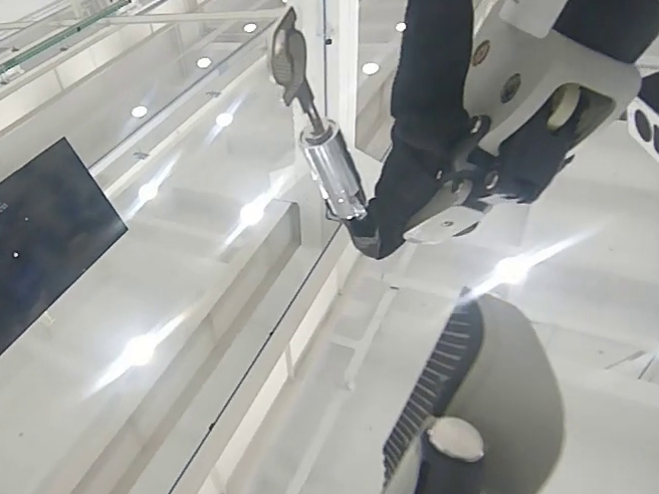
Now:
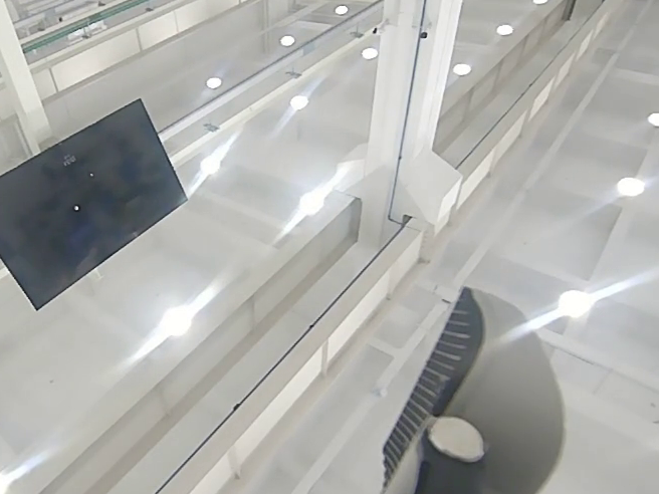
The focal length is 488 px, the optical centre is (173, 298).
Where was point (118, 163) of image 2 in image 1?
[54, 202]
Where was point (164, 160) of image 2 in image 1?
[98, 193]
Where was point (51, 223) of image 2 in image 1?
out of view
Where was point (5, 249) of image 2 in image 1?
out of view
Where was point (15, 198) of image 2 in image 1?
out of view
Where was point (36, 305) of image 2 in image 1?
out of view
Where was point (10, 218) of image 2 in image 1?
out of view
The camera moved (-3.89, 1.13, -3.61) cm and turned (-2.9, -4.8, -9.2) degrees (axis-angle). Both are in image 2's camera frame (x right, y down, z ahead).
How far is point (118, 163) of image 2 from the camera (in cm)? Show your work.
Same point in image 1: (54, 202)
Lens distortion: small
With the camera's turn undone = (54, 202) rotated by (2.9, 4.8, 9.2) degrees = (114, 163)
Parallax in x = 114 - 118 = -4 px, too small to triangulate
Estimated depth ~ 320.8 cm
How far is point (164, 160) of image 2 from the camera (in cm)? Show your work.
Same point in image 1: (98, 193)
Lens distortion: small
With the camera's turn undone = (98, 193) rotated by (2.9, 4.8, 9.2) degrees = (158, 160)
Parallax in x = 158 - 164 = -6 px, too small to triangulate
Estimated depth ~ 336.8 cm
